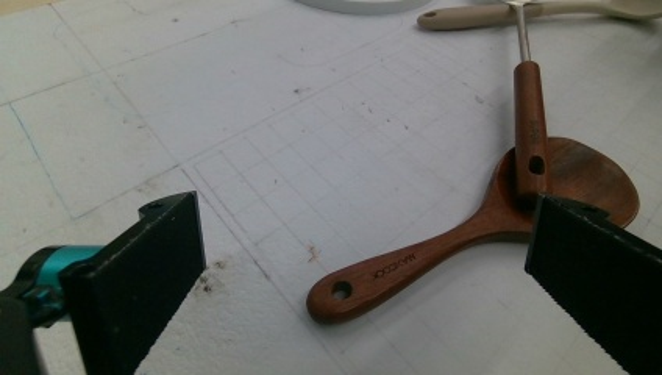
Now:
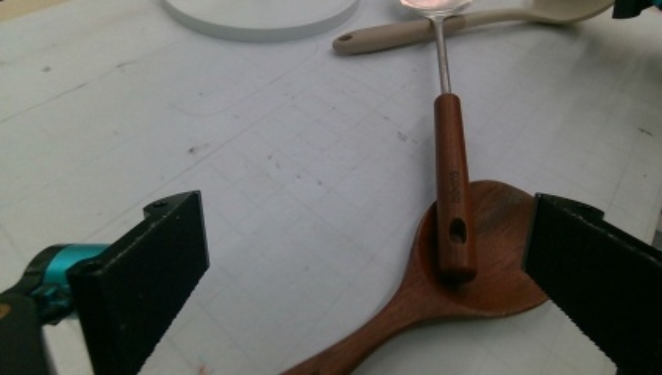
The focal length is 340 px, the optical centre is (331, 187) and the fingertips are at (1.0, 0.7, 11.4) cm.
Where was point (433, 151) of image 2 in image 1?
[512, 107]
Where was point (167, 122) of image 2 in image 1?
[275, 68]
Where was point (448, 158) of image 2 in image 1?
[528, 110]
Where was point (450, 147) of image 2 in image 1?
[530, 102]
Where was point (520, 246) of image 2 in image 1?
[589, 193]
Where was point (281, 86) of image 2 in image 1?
[371, 50]
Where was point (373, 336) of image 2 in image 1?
[460, 237]
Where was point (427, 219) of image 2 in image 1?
[505, 160]
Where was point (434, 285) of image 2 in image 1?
[511, 208]
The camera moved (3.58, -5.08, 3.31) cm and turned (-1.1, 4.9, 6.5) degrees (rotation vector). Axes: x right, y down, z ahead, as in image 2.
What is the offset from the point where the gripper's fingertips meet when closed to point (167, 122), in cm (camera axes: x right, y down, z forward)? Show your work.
Same point in image 1: (275, 68)
Lens distortion: small
Corrected for the turn = (275, 68) rotated by (1.1, -4.9, -6.5) degrees = (230, 67)
Shift in x = 230 - 167 = 63 px
Pixels from centre = 230 - 331 = -101 px
Depth = (focal length * move right - pixels from centre * move ahead) / shift = (340 * 3.58 - (-101) * 3.31) / 63 = (1217.2 - (-334.31)) / 63 = 1551.51 / 63 = 24.6 cm
Right of the camera = (x - centre x) * depth / focal length = (167 - 331) * 24.6 / 340 = -11.9 cm
Down from the camera = (y - centre y) * depth / focal length = (122 - 187) * 24.6 / 340 = -4.7 cm
From the fingertips = (right, down, depth) - fingertips = (-11.9, -4.7, 24.6) - (1.0, 0.7, 11.4) = (-12.9, -5.4, 13.2) cm
Between the fingers? no
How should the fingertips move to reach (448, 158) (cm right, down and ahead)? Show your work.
Same point in image 1: (528, 110)
Lens distortion: small
Corrected for the turn = (528, 110) rotated by (1.1, -4.9, -6.5) degrees = (482, 87)
Shift in y = 87 - 158 = -71 px
Pixels from centre = 87 - 187 = -100 px
Depth = (focal length * move down - pixels from centre * move ahead) / shift = (340 * (-5.08) - (-100) * 3.31) / (-71) = (-1727.2 - (-331)) / (-71) = -1396.2 / (-71) = 19.7 cm
Right of the camera = (x - centre x) * depth / focal length = (448 - 331) * 19.7 / 340 = 6.8 cm
Down from the camera = (y - centre y) * depth / focal length = (158 - 187) * 19.7 / 340 = -1.7 cm
From the fingertips = (right, down, depth) - fingertips = (6.8, -1.7, 19.7) - (1.0, 0.7, 11.4) = (5.8, -2.4, 8.3) cm
Between the fingers? no
